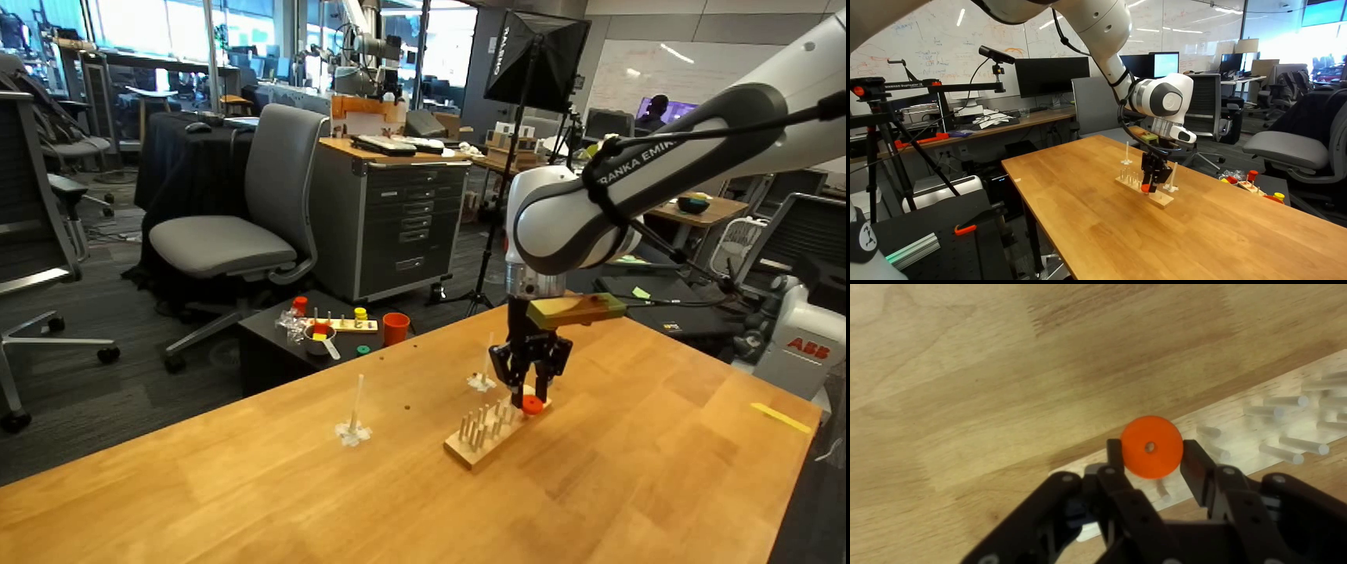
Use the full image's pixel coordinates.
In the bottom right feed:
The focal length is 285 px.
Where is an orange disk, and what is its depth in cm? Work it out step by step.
Position in the image: (1159, 455)
Edge pixels: (1148, 416), (1156, 479)
Apparent size = √((1156 − 1148)² + (479 − 416)²) = 64 px
True size ≈ 3.5 cm
Distance = focal length × true size ÷ apparent size = 285 × 3.5 ÷ 64 = 15.6 cm
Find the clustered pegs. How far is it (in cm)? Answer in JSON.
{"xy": [1304, 444], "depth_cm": 18.2}
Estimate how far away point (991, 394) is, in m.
0.203
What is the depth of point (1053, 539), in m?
0.102
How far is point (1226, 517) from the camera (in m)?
0.097
